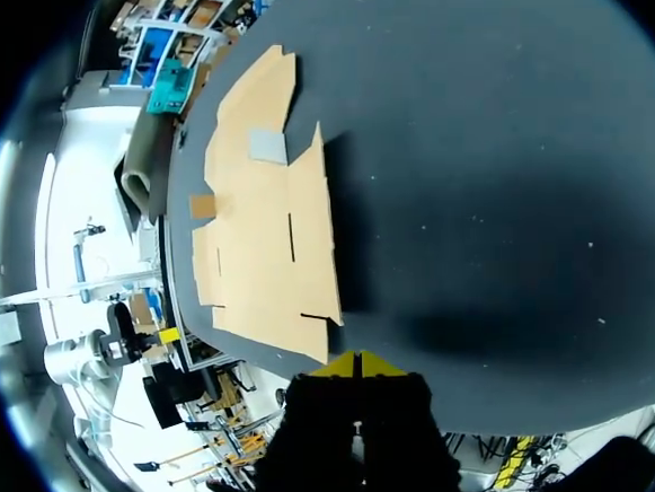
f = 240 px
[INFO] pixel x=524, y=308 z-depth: 9.1 cm
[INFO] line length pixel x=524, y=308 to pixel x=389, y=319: 8.9 cm
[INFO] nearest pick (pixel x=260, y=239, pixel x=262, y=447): pixel x=260, y=239
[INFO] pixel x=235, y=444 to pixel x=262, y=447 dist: 149.5 cm
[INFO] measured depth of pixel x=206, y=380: 179.8 cm
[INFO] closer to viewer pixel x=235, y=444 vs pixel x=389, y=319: pixel x=389, y=319
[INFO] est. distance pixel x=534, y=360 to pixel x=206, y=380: 247.3 cm
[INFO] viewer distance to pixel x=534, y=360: 8.3 cm
